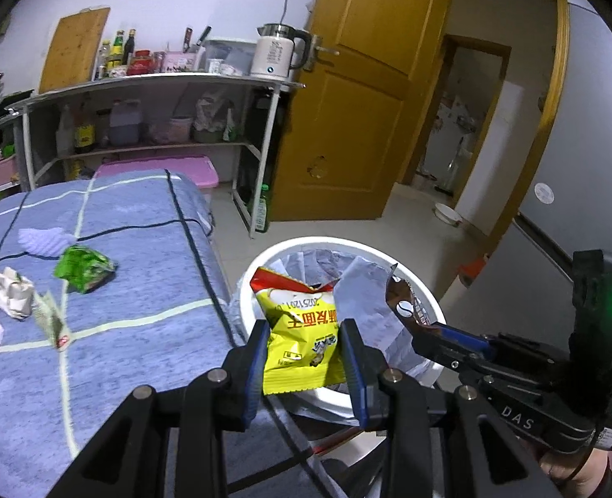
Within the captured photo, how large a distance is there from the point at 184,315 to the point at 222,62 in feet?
3.02

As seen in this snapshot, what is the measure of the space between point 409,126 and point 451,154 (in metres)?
2.26

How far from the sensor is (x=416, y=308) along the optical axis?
0.17 meters

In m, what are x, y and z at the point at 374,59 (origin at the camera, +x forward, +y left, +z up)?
(0.982, -0.343, 0.946)

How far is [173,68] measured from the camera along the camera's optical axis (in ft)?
2.70

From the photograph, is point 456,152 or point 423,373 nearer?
point 423,373

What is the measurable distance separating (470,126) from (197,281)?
3.92m

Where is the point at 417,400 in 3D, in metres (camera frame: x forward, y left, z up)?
(0.061, -0.034, -0.045)

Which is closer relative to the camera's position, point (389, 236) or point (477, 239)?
point (389, 236)

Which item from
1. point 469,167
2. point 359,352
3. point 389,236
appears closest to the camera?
point 359,352

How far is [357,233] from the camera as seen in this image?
1494mm

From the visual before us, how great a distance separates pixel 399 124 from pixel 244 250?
111.5 centimetres

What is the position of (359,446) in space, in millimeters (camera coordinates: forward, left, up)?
(532, -147, -533)

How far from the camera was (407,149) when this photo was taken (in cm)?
145.6

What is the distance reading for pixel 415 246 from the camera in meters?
1.57

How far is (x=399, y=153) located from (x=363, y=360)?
1.60 m

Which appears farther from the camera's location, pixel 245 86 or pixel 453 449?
pixel 245 86

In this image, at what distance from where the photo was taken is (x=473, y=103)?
2.50 meters

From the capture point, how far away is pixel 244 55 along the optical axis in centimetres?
85.6

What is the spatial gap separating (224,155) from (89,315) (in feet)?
4.38

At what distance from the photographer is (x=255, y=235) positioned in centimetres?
124.0

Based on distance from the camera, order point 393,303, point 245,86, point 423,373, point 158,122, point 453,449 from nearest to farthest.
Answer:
point 453,449 < point 393,303 < point 423,373 < point 158,122 < point 245,86

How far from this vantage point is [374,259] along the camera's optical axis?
0.36 meters
